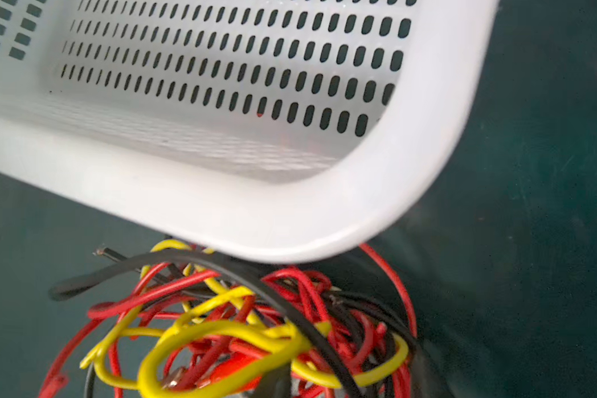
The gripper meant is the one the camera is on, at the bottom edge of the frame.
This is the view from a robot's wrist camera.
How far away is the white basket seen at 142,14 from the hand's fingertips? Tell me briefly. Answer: 24.9 cm from the fingertips.
